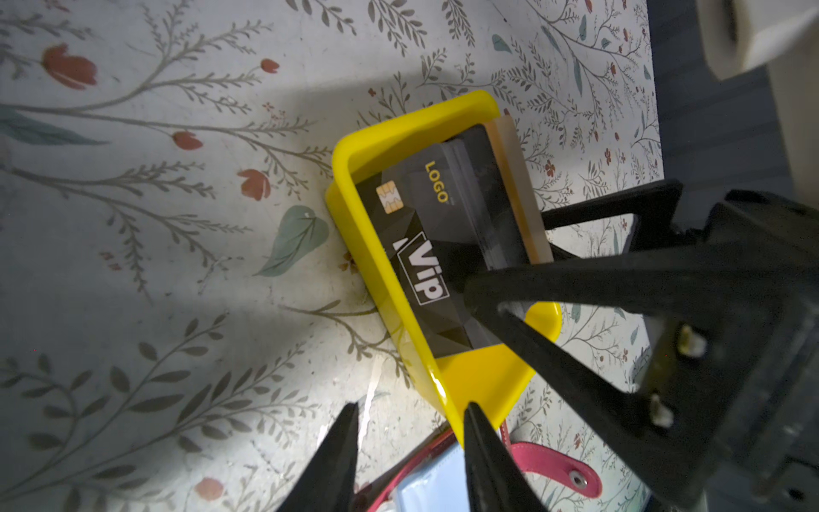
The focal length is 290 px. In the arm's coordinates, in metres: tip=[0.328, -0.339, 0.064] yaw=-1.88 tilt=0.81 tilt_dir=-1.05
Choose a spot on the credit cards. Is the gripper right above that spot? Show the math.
Credit cards: at (421, 222)
Spot straight below the gripper: (346, 383)
Gap right in the picture: about 0.015 m
Gap up in the picture: about 0.067 m
Picture right, in the arm's axes = (cos(yaw), sin(yaw)) = (cos(-1.88), sin(-1.88)) = (-0.304, -0.953)
Picture up, in the arm's axes = (-sin(yaw), cos(yaw)) = (0.953, -0.304)
Move = gap right * picture right + gap up * picture up = 0.015 * (-0.304, -0.953) + 0.067 * (0.953, -0.304) = (0.059, -0.035) m
New position = tip + move = (0.328, -0.339) + (0.059, -0.035) = (0.387, -0.374) m
Length of the move = sqrt(0.059^2 + (-0.035)^2) = 0.069 m
Lined up (within 0.02 m)? 0.069 >= 0.02, so no
